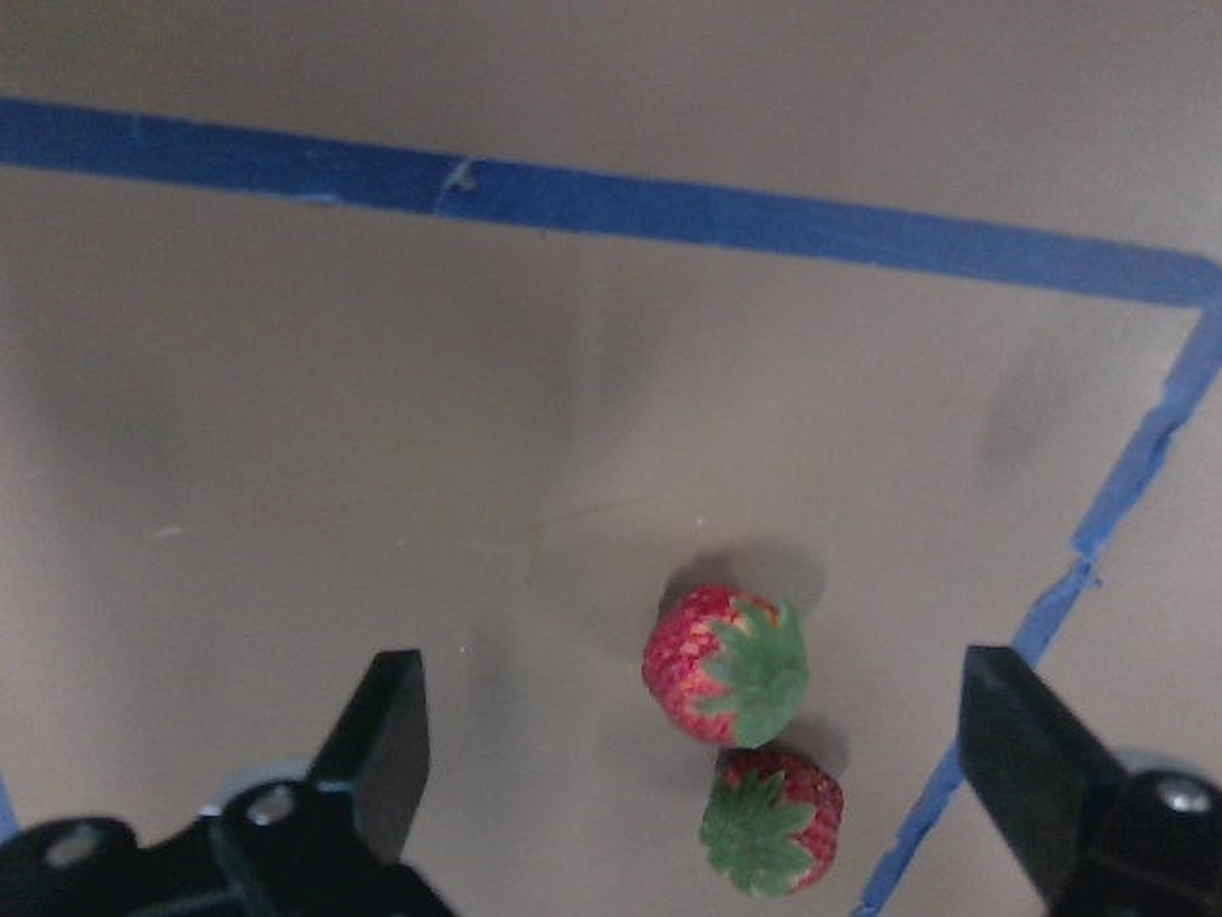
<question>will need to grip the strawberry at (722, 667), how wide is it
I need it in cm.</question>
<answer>Approximately 3.1 cm.</answer>
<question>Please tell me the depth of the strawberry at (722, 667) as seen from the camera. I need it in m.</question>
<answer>Approximately 0.167 m.</answer>
